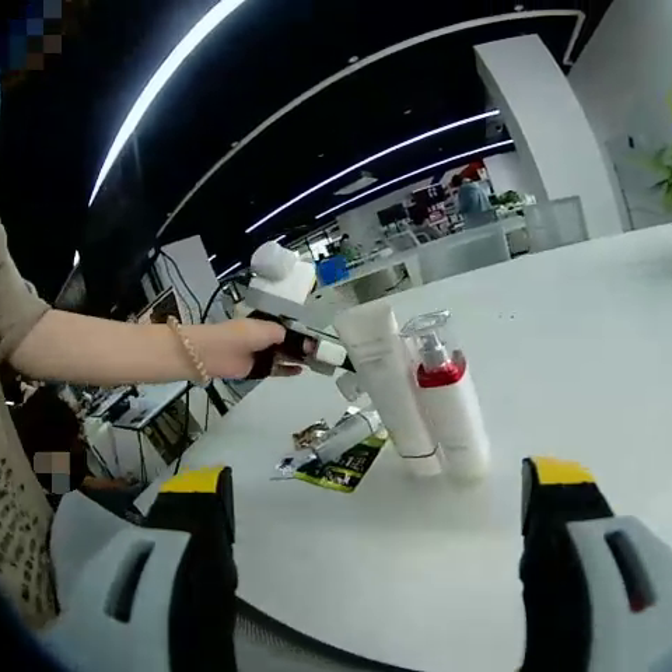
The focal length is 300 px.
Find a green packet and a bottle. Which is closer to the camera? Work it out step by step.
Green packet: pixel (340, 475), depth ≈ 33.3 cm
Bottle: pixel (445, 391), depth ≈ 21.9 cm
Depths: 21.9 < 33.3
Closer: bottle
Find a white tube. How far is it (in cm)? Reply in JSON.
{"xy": [366, 328], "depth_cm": 24.4}
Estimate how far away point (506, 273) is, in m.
0.87
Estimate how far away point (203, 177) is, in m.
2.73
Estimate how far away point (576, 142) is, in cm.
166.2
